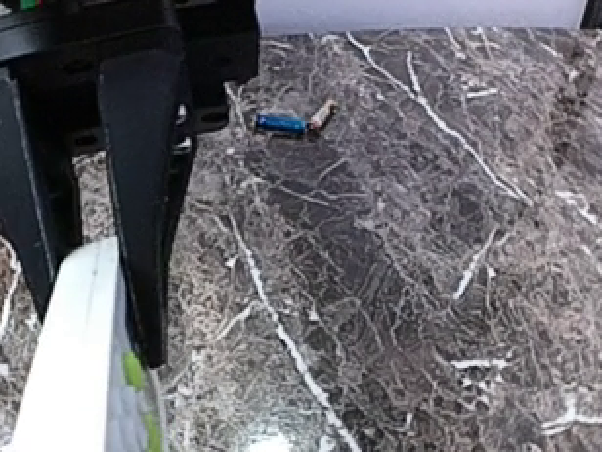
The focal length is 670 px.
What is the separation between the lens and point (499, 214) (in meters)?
0.52

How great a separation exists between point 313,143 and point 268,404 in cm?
25.0

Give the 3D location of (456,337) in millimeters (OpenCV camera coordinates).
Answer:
(104, 71, 433)

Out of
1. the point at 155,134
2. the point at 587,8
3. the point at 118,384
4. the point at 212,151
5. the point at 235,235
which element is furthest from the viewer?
the point at 587,8

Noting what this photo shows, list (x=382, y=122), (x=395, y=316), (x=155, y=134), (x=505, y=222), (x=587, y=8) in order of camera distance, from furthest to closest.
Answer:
(x=587, y=8) → (x=382, y=122) → (x=505, y=222) → (x=395, y=316) → (x=155, y=134)

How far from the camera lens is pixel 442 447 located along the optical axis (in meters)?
0.38

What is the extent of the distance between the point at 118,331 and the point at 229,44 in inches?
3.96

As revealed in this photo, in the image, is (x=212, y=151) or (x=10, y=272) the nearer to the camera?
(x=10, y=272)

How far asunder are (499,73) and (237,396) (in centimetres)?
46.2

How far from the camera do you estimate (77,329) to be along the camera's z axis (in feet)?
0.37

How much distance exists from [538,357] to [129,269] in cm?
34.9

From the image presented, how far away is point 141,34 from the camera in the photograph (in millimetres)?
151

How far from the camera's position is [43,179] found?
157mm

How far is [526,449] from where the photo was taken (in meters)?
0.38

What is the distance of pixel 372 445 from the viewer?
1.226 ft

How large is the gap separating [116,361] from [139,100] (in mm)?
67

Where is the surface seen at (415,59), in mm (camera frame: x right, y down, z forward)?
(120, -173, 679)

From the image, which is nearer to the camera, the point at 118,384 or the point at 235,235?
the point at 118,384

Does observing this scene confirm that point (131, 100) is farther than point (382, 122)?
No

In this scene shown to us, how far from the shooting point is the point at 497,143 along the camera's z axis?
58.7 cm

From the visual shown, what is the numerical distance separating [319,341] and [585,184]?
297 millimetres

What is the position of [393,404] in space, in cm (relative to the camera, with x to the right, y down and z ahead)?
(5.8, 10.6, 39.5)

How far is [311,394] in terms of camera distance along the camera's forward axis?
0.40 m
